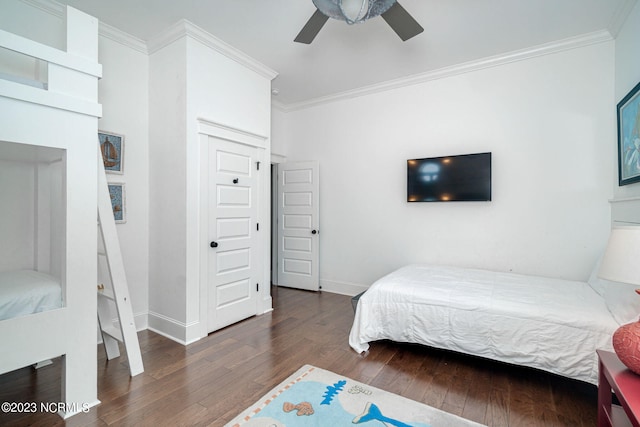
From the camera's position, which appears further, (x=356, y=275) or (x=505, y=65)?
(x=356, y=275)

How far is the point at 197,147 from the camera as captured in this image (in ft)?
9.66

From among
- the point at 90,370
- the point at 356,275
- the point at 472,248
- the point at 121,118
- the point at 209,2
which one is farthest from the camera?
the point at 356,275

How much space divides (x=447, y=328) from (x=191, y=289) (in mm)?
2387

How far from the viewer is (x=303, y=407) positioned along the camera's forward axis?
1.88m

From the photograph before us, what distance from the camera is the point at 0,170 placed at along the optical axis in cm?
233

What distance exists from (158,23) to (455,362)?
4.17 m

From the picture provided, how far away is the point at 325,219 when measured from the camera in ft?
15.4

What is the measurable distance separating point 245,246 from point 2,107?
7.44 feet

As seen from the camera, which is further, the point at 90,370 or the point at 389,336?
the point at 389,336

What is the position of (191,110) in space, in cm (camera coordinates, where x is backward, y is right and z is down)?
(-288, -127, -102)

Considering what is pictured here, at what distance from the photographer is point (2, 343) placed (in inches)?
62.8

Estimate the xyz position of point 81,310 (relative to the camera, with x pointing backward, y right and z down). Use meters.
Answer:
(-1.90, -1.56, 0.63)

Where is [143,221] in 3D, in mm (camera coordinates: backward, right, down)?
(-3197, -1938, 88)

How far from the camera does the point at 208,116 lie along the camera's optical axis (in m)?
3.01

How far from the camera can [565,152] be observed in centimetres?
313

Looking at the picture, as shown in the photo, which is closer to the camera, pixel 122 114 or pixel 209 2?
pixel 209 2

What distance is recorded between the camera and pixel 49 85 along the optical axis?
5.83 feet

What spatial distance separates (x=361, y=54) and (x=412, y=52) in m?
0.58

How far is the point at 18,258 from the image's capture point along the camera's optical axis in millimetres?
2412

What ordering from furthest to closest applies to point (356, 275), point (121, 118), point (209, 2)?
1. point (356, 275)
2. point (121, 118)
3. point (209, 2)

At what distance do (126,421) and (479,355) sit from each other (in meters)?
2.49

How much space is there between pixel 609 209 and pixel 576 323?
1716 mm
